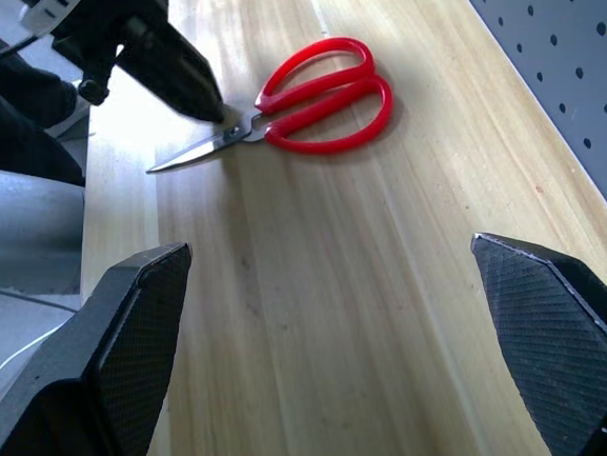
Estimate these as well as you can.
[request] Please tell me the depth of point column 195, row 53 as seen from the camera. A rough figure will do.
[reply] 0.26 m
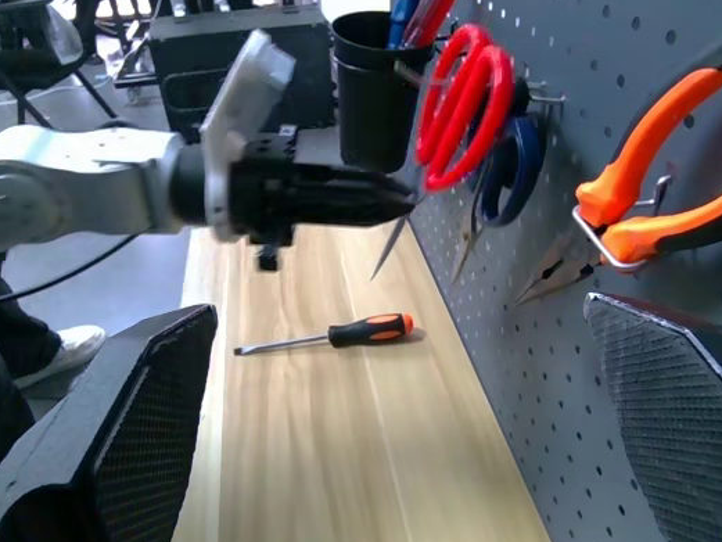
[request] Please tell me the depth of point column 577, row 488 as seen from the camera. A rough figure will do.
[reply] 0.34 m
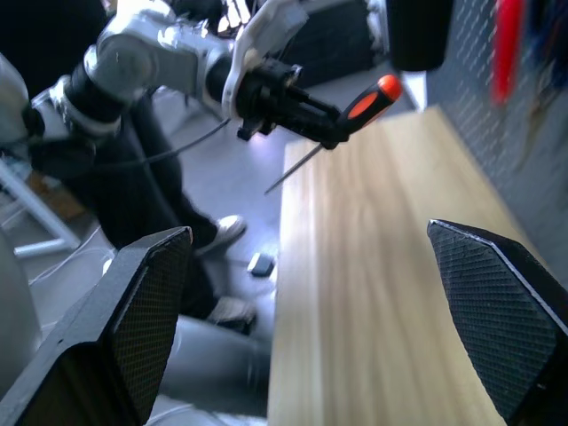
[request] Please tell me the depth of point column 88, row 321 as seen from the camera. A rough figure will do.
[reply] 0.06 m
